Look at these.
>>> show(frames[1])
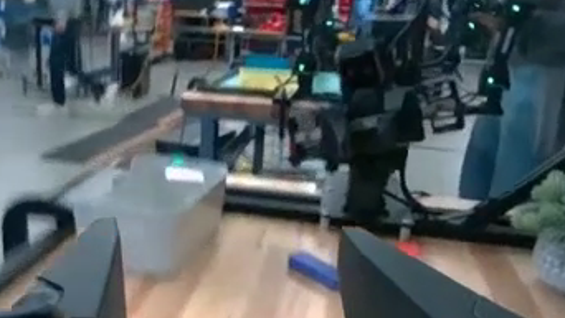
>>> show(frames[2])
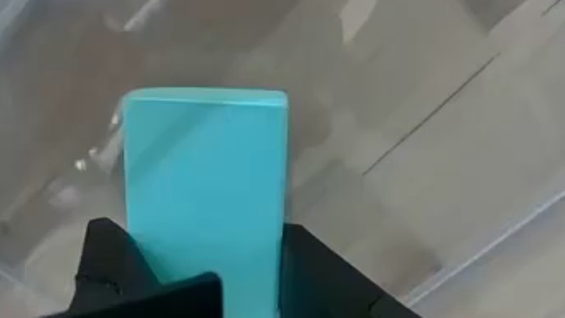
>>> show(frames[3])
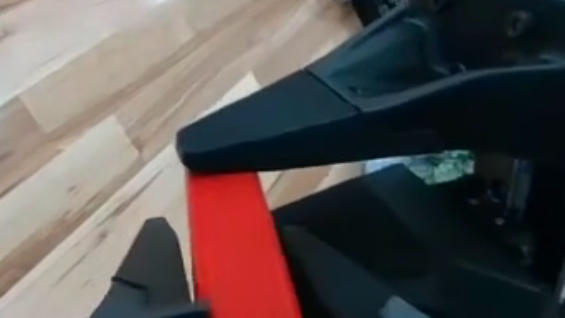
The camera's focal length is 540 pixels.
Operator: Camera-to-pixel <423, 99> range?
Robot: approximately 12.4 cm
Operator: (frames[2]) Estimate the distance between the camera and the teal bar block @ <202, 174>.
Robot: approximately 9.5 cm
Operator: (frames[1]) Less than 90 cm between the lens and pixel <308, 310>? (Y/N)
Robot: Y
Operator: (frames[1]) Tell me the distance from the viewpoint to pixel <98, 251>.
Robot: approximately 8.3 cm
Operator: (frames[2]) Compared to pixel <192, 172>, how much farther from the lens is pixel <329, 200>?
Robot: approximately 3.3 cm
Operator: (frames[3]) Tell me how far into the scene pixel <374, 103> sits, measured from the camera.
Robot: approximately 12.4 cm
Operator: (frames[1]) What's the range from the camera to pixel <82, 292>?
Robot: approximately 6.9 cm
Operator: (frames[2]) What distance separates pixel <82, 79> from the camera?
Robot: approximately 10.9 cm
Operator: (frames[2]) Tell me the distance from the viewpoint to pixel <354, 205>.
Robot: approximately 12.9 cm
